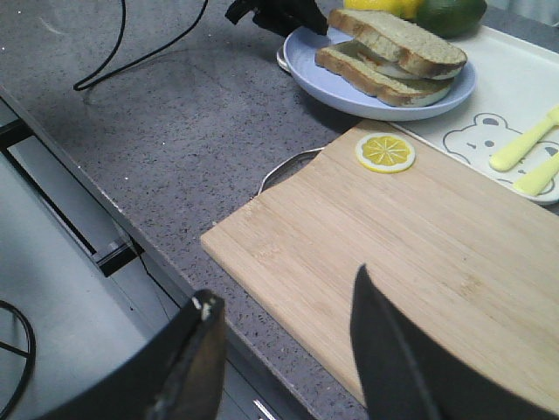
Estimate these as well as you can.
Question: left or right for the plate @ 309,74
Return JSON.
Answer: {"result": "right"}

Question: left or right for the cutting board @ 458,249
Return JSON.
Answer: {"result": "right"}

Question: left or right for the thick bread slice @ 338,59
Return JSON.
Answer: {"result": "right"}

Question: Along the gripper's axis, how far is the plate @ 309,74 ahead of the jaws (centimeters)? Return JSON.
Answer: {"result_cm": 43.3}

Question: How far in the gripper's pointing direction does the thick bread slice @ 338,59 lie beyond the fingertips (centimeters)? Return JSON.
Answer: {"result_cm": 43.6}

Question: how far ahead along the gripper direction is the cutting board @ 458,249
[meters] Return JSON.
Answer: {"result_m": 0.221}

